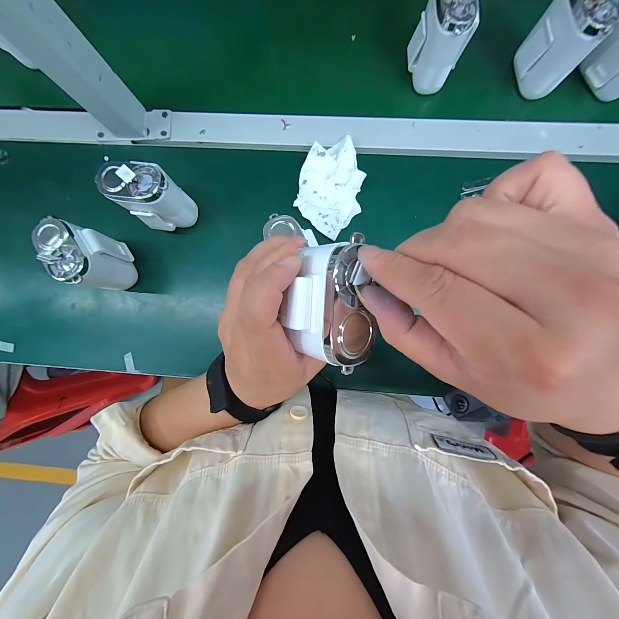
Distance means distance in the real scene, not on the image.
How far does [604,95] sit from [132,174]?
1.776ft

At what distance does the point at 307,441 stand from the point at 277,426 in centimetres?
2.8

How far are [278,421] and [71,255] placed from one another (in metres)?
0.264

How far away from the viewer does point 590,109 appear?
34.0 cm

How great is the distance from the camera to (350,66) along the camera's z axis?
361 millimetres

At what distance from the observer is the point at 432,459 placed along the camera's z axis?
0.623 ft

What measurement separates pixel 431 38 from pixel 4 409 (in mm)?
994

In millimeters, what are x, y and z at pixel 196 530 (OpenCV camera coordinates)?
(-69, 134, 162)

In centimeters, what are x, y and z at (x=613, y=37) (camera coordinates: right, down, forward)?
(32.5, -29.1, 28.3)

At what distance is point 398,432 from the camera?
202 millimetres

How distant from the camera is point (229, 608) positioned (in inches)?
4.97

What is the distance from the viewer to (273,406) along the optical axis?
0.731 feet

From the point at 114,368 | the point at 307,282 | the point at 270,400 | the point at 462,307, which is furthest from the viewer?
the point at 114,368

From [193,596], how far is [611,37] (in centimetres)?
58.7

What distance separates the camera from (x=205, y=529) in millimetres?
160

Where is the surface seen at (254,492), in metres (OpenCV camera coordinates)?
(-0.036, 0.120, 0.175)

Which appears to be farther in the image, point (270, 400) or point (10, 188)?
point (10, 188)

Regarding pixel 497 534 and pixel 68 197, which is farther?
pixel 68 197

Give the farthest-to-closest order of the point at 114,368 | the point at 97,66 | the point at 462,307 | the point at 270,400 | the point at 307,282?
the point at 114,368 > the point at 97,66 > the point at 270,400 > the point at 307,282 > the point at 462,307

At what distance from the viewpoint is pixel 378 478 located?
0.178 m

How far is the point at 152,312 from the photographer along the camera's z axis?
338 mm

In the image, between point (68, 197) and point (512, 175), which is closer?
point (512, 175)

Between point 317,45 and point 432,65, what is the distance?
0.525ft
